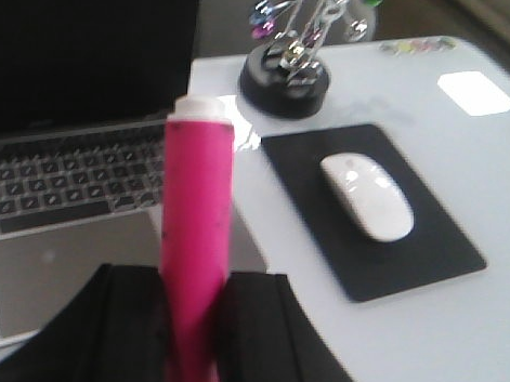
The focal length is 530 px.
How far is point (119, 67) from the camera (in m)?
0.514
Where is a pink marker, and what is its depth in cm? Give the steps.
Position in the image: (199, 135)
Opposite edges: (165, 284), (222, 286)
Apparent span = sqrt((222 - 165)^2 + (286 - 284)^2) = 57 px
Real span ≈ 1.2 cm
Depth = focal length * real span / apparent span = 530 * 1.2 / 57 = 11.2 cm
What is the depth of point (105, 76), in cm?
51.4
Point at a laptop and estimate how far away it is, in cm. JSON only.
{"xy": [16, 81], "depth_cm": 48.1}
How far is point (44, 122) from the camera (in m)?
0.520
